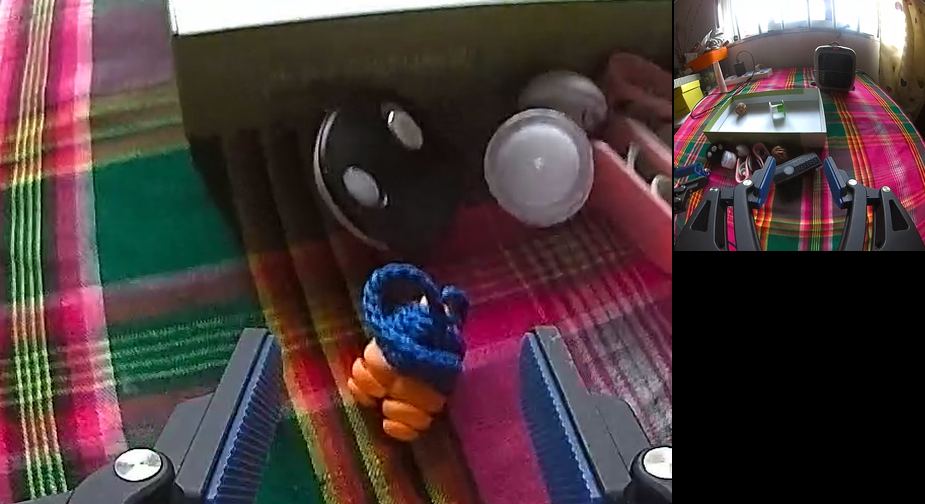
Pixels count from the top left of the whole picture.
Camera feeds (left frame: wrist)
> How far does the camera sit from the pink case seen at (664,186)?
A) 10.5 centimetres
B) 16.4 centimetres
B) 16.4 centimetres
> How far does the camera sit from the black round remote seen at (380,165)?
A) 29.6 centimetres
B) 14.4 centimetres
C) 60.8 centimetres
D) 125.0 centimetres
B) 14.4 centimetres
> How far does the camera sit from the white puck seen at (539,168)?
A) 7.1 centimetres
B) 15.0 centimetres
B) 15.0 centimetres
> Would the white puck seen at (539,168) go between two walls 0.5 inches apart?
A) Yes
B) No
B) No
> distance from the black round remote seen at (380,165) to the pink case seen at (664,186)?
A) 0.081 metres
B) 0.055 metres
A) 0.081 metres
